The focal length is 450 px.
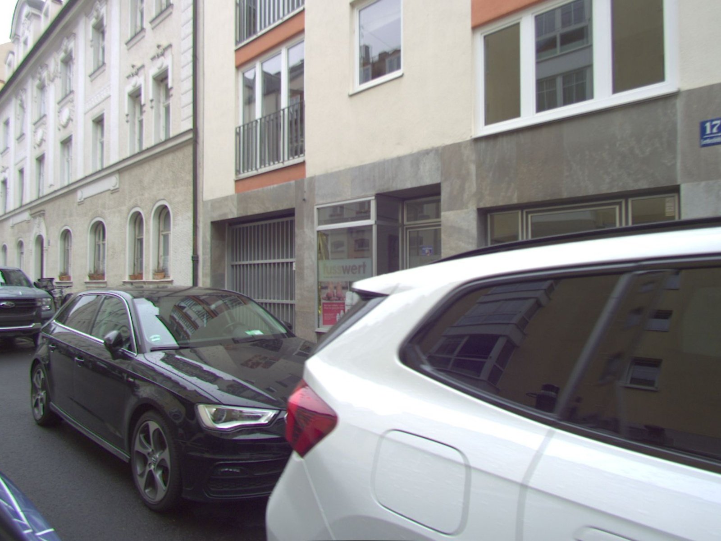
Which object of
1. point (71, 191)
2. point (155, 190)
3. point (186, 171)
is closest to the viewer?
point (186, 171)

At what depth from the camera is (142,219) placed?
1265cm

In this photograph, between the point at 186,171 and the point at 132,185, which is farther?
the point at 132,185

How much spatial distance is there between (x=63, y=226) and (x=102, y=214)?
4195 mm

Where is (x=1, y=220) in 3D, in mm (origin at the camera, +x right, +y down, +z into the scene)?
(-19277, -2626, 24315)

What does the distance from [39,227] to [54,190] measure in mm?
2358

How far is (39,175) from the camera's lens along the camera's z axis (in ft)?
66.9

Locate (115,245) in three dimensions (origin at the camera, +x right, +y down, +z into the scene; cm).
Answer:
(-752, -74, 1388)

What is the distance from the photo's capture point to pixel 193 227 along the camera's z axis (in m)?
10.5

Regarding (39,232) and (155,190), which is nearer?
(155,190)

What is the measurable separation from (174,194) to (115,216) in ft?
12.6

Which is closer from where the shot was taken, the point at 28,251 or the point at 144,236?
the point at 144,236

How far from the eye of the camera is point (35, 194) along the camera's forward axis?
66.4ft

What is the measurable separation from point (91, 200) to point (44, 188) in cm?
694

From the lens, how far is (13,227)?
22866mm

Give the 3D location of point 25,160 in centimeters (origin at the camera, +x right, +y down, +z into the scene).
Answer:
(-1598, -509, 2154)

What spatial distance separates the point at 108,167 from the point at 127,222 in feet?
6.51

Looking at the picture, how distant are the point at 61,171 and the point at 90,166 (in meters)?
3.59

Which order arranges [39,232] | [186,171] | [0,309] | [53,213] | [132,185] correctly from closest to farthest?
1. [0,309]
2. [186,171]
3. [132,185]
4. [53,213]
5. [39,232]

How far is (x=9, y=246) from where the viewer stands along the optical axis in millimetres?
23317

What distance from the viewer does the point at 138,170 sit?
1284 cm

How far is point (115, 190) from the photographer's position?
1393 centimetres

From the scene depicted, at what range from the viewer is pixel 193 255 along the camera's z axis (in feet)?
34.0
